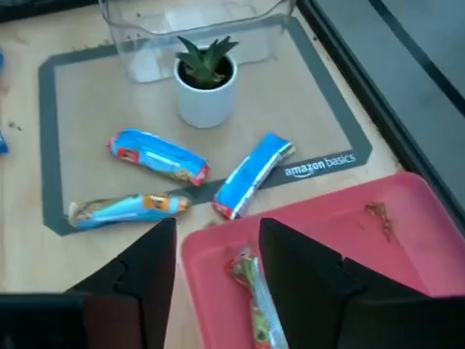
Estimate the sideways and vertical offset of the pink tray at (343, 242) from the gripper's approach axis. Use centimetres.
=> Aligning the claw with the pink tray at (343, 242) in gripper coordinates takes 16.2cm to the right and 13.6cm down.
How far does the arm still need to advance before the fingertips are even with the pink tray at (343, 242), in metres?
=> Counting only the direction the gripper points, the pink tray at (343, 242) is ahead of the jaw tips by 0.205m.
